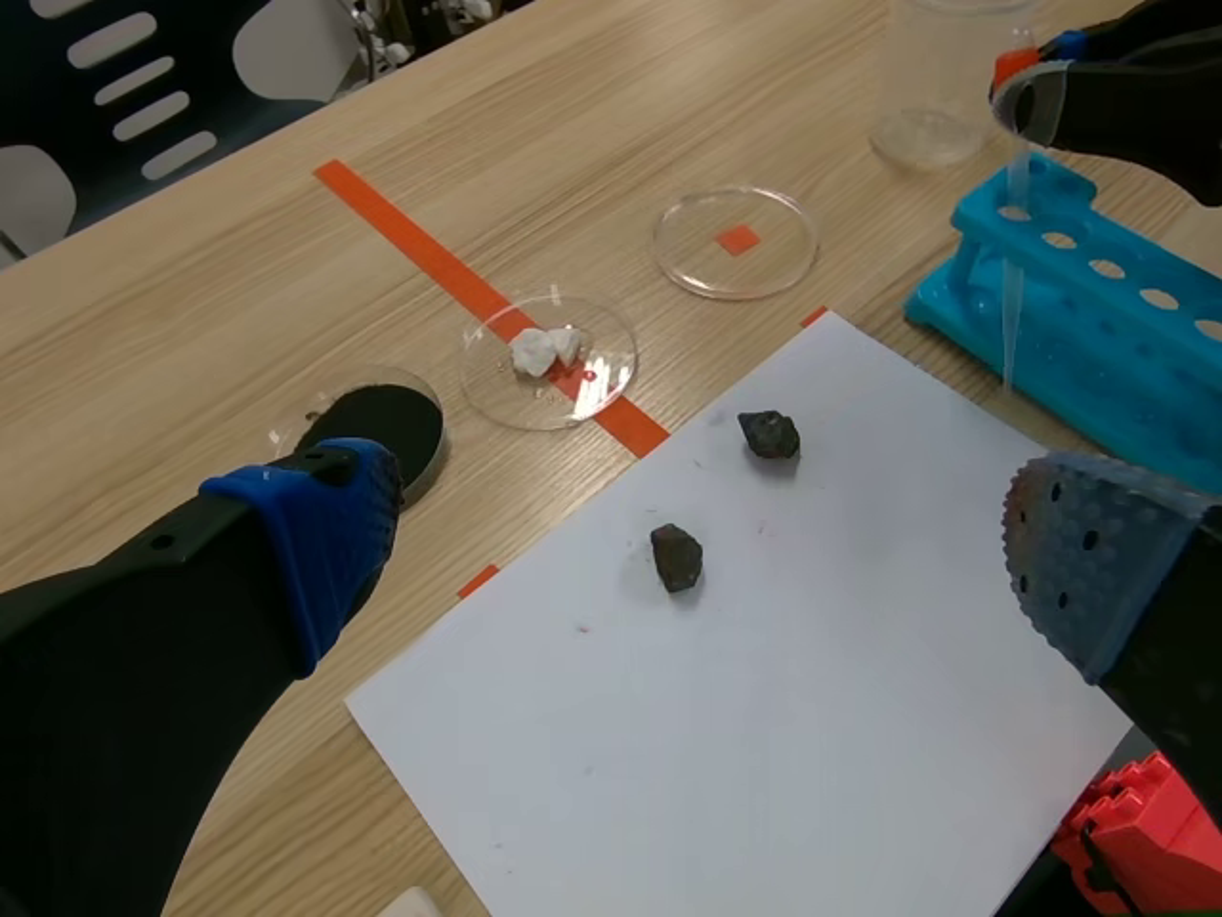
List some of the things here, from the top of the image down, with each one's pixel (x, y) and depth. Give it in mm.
clear plastic cup: [938, 60], 398 mm
black chair: [50, 104], 854 mm
red plastic object: [739, 239], 426 mm
clear petri dish: [743, 241], 425 mm
blue test tube rack: [1119, 337], 348 mm
white chunk: [568, 342], 376 mm
white chunk: [533, 352], 374 mm
clear petri dish: [571, 396], 372 mm
clear petri dish: [394, 407], 370 mm
dark rock: [772, 434], 330 mm
dark rock: [678, 558], 301 mm
white paper sheet: [787, 661], 292 mm
red plastic object: [1150, 831], 221 mm

